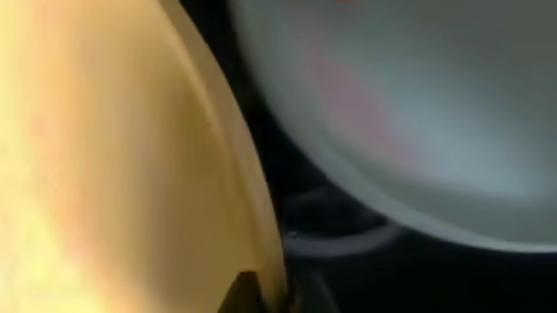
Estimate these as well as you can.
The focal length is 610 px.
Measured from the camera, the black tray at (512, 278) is 208mm away.
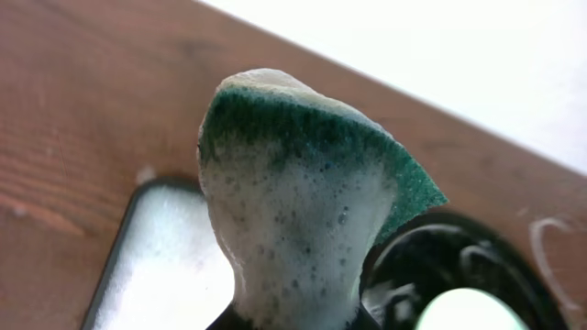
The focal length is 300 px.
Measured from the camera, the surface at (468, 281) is 393mm away.
